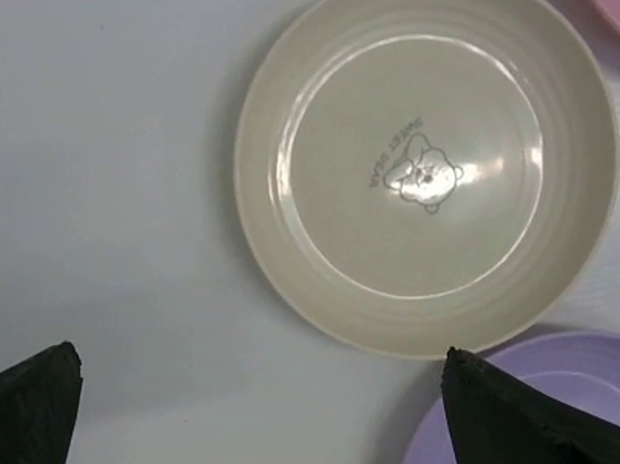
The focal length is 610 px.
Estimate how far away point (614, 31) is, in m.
0.322
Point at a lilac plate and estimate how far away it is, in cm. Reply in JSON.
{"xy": [611, 375], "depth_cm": 34.6}
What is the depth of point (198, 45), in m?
0.313
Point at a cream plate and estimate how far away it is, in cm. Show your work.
Position in the image: (429, 141)
Edge pixels: (235, 162), (617, 162)
Span in pixels = 617 - 235 = 382 px
Real span: about 19.8 cm
Distance from the camera = focal length * real span / span in pixels = 610 * 19.8 / 382 = 31.6 cm
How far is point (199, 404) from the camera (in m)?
0.343
